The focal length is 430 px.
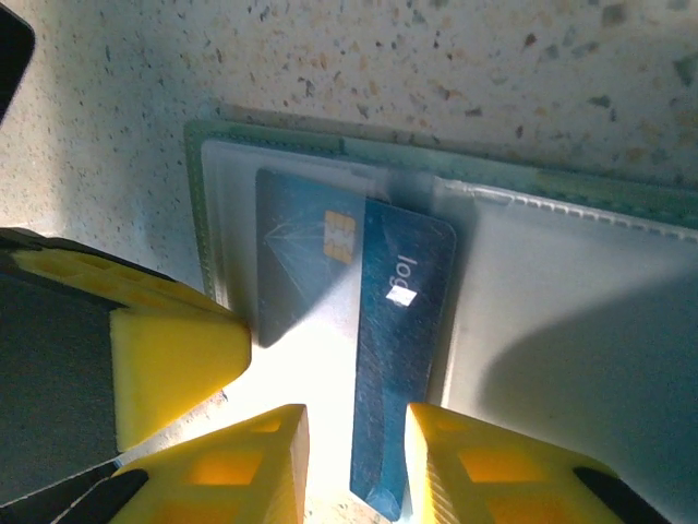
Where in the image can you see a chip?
(339, 237)

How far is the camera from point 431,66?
0.264ft

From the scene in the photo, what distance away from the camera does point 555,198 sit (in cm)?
7.2

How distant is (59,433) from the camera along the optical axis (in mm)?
97

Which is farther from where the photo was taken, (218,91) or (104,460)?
(218,91)

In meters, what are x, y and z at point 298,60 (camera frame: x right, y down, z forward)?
(-0.012, -0.049, 0.101)

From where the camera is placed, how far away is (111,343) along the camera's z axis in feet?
0.317

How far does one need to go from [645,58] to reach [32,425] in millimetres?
135

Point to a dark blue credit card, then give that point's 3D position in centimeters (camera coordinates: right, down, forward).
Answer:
[398, 329], at (1.1, 1.5, 10.0)

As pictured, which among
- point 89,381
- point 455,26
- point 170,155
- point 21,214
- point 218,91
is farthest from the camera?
point 21,214

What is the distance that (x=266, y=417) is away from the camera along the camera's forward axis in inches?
3.24

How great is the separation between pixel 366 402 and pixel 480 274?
5.2cm

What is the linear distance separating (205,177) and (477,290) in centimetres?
9.1

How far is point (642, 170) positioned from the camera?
6.4 cm

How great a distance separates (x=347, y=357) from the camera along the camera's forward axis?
0.378 feet

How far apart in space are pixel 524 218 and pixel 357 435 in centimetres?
7.9

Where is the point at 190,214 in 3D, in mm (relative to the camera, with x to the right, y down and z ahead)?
(-58, -19, 155)

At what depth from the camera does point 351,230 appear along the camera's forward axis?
101 millimetres
